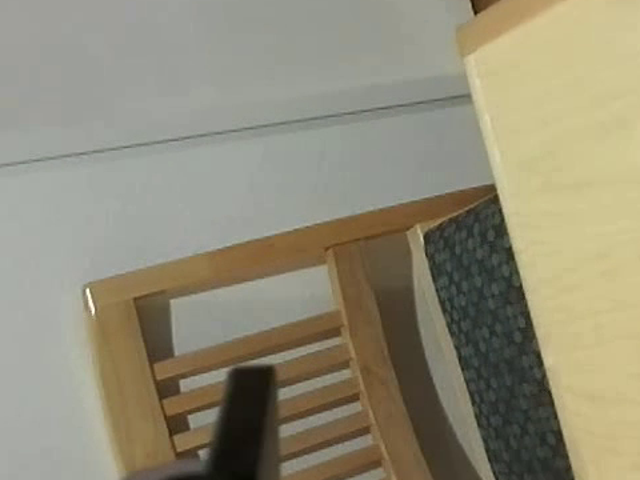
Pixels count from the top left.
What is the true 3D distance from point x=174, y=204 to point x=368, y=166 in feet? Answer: 1.0 feet
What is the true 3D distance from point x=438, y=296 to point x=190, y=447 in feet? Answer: 1.2 feet
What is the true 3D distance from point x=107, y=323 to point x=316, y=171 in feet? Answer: 1.2 feet
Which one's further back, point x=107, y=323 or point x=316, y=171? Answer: point x=316, y=171
